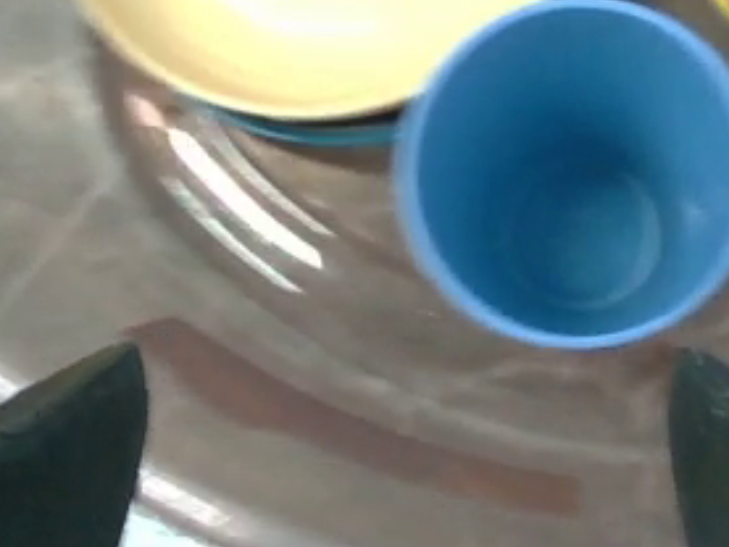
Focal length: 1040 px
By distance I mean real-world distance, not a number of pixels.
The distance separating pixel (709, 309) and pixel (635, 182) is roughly 5.3 centimetres.
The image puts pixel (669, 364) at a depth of 36.8 centimetres.
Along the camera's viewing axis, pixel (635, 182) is 36.9 centimetres out.
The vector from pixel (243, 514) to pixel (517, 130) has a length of 15.4 centimetres.
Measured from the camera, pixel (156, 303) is 40.9 centimetres away.
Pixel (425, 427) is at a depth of 38.5 centimetres.
